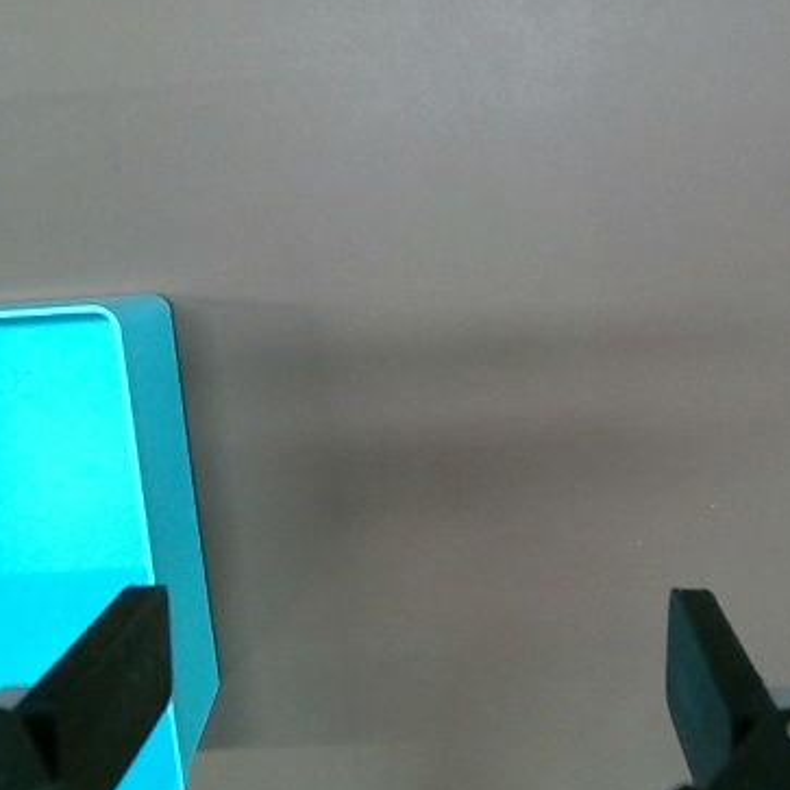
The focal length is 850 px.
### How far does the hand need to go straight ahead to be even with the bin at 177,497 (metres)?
Estimated 0.39 metres.

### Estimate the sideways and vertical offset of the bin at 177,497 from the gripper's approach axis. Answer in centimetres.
Move 19 centimetres to the left and 11 centimetres down.

